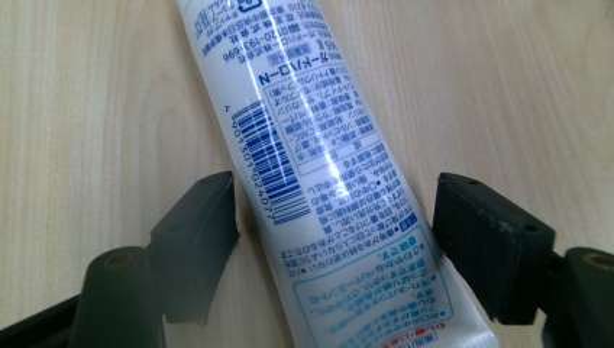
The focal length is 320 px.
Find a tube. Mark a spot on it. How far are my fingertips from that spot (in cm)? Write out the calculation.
Where the fingertips would meet: at (331, 192), depth ≈ 11.2 cm
Tube: at (371, 293), depth ≈ 9.0 cm
Forward = object depth - fingertip depth = 9.0 - 11.2 = -2.2 cm
Right of the fingertips ≈ 1.0 cm
Down from the fingertips ≈ 2.8 cm
Distance = √(forward² + right² + down²) = √((-2.2)² + 1.0² + 2.8²) = 3.7 cm
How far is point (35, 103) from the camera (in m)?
0.108
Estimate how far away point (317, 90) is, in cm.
8.3
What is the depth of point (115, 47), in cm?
11.4
